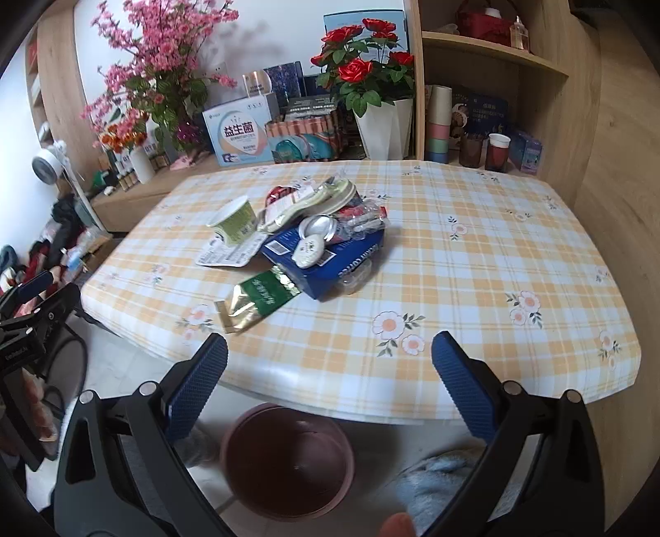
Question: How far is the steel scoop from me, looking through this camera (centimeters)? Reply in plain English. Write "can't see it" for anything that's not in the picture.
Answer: can't see it

Question: The blue box seen at (x=330, y=260) is how far from the camera (centimeters)? Reply in plain English. Write "can't see it" for anything that's not in the picture.
Answer: It's about 32.8 centimetres away.

Question: At which pixel can you see the green-gold sachet, and how far away, in centimeters? Write "can't see it" for anything that's not in the picture.
Answer: (x=260, y=300), 32.8 centimetres

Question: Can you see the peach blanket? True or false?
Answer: False

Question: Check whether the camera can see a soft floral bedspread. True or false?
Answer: False

Question: I'm trying to figure out if the spot at (x=138, y=160) or the spot at (x=461, y=230) is closer to the camera. Which? Reply in plain English.
Answer: It's the spot at (x=461, y=230).

Question: Is the spot at (x=286, y=405) out past 50 centimetres from the camera? True or false?
Answer: False

